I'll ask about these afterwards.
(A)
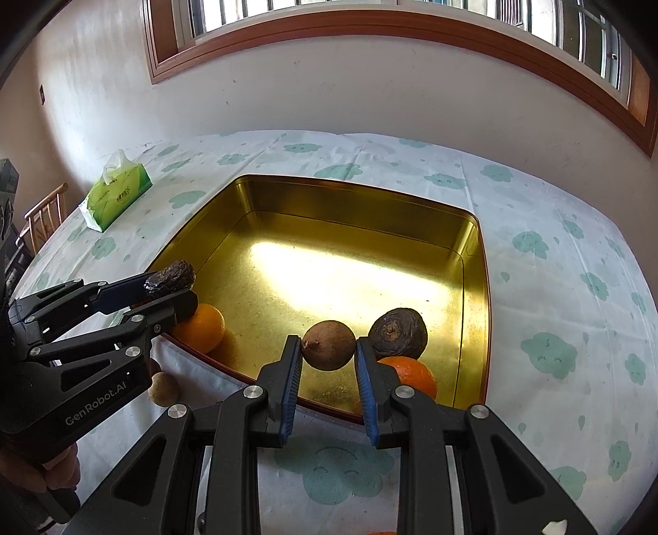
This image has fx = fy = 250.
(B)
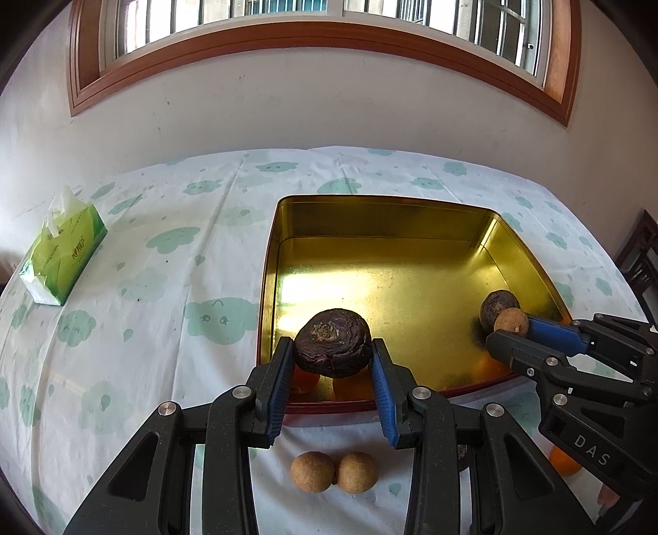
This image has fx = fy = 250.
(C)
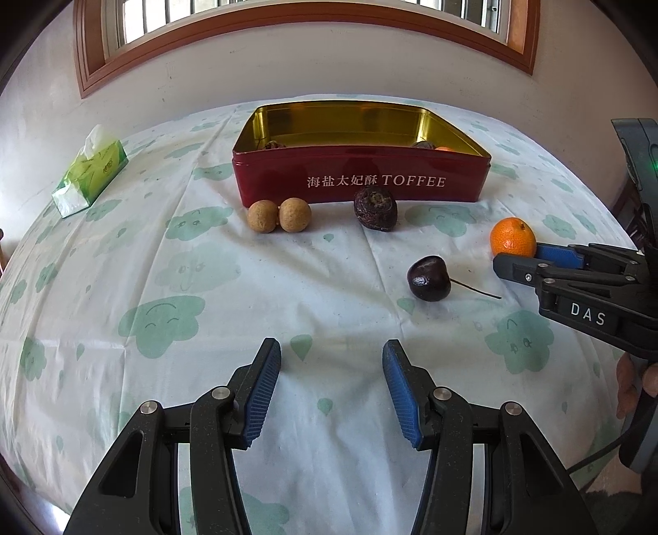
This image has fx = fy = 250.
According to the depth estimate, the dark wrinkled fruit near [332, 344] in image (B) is 10.6 cm from the camera.
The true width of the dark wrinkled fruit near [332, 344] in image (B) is 3.4 cm.
